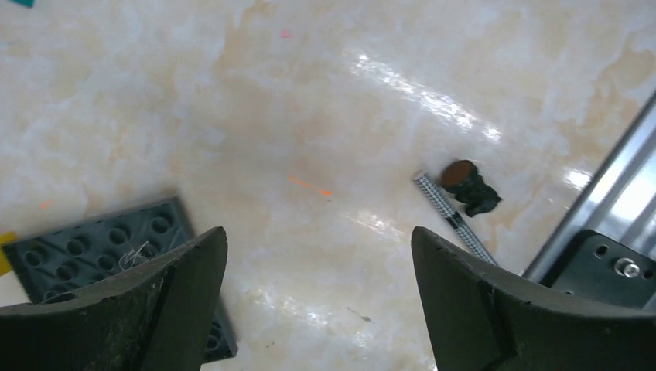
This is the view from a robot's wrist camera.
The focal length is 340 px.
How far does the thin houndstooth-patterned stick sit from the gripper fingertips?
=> roughly 10.3 centimeters
